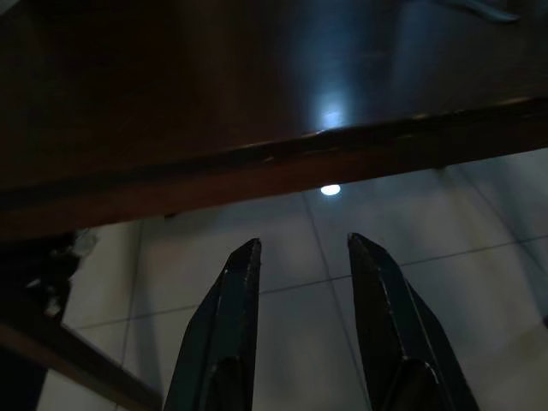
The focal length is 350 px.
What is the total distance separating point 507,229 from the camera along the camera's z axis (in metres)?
1.094

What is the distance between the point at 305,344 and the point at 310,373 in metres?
0.068

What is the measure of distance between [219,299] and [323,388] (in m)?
0.853

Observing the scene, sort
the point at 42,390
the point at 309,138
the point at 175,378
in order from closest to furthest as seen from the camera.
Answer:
the point at 175,378, the point at 309,138, the point at 42,390

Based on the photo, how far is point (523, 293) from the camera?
3.191 ft

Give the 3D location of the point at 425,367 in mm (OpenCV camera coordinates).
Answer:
(27, 30, 67)

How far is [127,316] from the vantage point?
96.4cm

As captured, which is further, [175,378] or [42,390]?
[42,390]

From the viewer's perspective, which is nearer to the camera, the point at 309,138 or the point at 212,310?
the point at 212,310

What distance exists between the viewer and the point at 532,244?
1.044 m

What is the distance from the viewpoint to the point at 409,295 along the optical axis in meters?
0.081

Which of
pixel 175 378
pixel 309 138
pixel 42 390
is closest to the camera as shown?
pixel 175 378

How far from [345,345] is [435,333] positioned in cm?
88.0

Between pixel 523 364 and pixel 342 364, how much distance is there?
42.4 centimetres

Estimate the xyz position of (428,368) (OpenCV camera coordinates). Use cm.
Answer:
(2.7, 3.0, 6.6)

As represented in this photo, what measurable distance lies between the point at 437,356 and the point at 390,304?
0.014 metres

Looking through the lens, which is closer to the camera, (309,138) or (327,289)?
(309,138)

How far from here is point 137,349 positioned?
906mm

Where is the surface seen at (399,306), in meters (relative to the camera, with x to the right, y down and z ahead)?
(0.026, 0.022, 0.078)

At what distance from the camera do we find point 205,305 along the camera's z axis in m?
0.082

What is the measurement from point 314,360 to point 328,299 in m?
0.165

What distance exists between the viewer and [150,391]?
31.54 inches

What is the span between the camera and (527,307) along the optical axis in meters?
0.944
